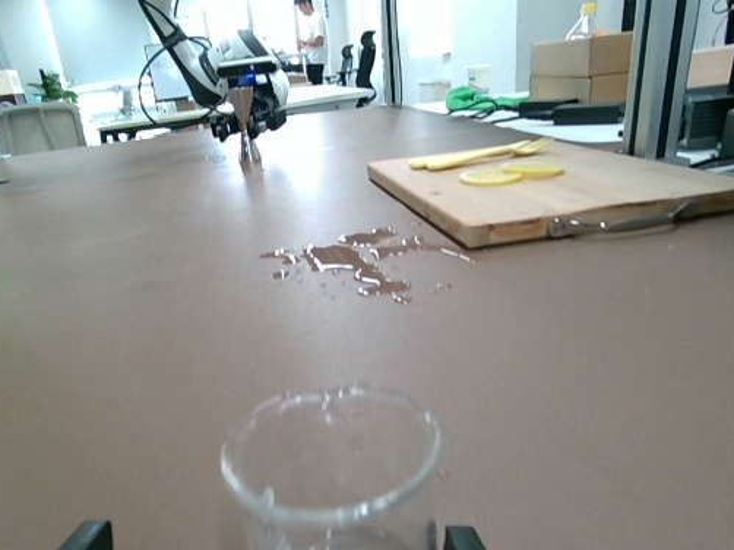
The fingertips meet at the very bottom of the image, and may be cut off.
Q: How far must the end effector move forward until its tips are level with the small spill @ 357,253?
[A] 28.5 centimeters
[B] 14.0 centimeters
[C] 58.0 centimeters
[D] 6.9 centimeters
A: A
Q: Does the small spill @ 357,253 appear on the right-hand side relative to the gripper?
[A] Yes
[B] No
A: A
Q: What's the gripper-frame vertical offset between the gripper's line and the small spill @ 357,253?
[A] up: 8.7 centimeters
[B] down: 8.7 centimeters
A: A
